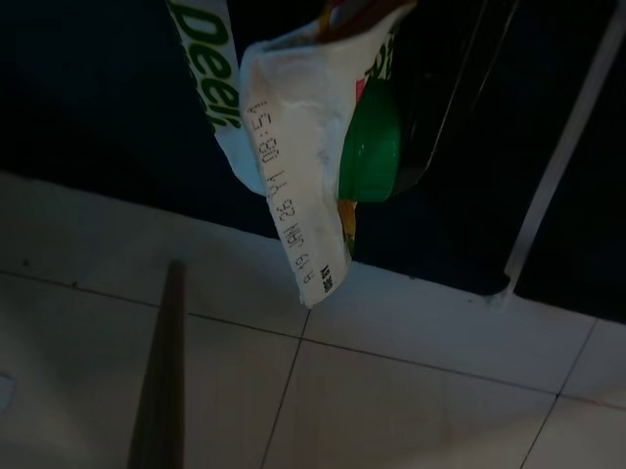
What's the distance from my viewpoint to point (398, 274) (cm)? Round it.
78 centimeters

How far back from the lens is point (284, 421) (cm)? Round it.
89 centimeters

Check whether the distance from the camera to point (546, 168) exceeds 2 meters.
no

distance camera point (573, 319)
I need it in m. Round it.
0.83 meters

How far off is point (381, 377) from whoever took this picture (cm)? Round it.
86 centimeters

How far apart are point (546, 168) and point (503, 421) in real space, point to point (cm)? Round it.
60 centimeters

